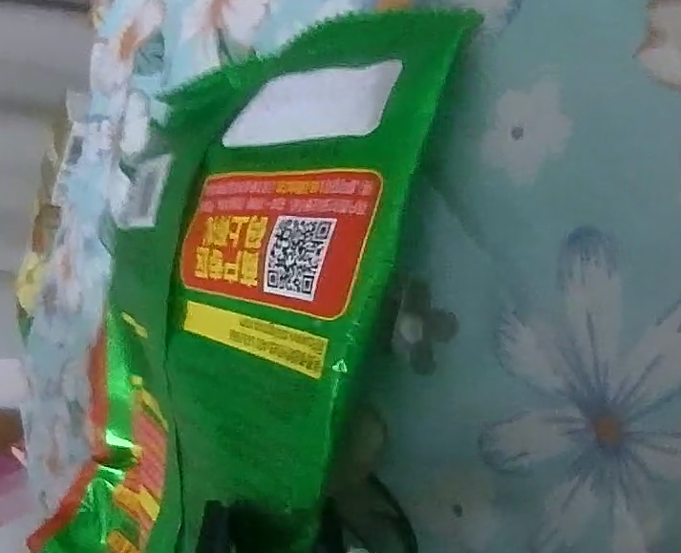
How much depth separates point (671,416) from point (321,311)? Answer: 0.034 metres
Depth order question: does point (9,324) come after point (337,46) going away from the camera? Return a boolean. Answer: true
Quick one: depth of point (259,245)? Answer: 0.118 metres
